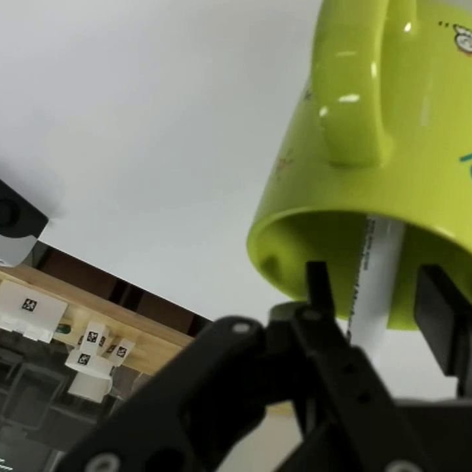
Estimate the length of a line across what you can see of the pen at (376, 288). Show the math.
Actual size: about 1.4 cm
Edge pixels: (355, 284), (392, 292)
Apparent size = sqrt((392 - 355)^2 + (292 - 284)^2) = 38 px
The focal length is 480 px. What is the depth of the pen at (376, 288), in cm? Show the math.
Depth = focal length * actual size / apparent size = 480 * 1.4 / 38 = 17.7 cm
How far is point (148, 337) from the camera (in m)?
1.03
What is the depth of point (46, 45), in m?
0.25
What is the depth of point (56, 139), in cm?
33.2
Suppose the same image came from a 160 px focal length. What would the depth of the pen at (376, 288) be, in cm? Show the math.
Depth = focal length * actual size / apparent size = 160 * 1.4 / 38 = 5.9 cm
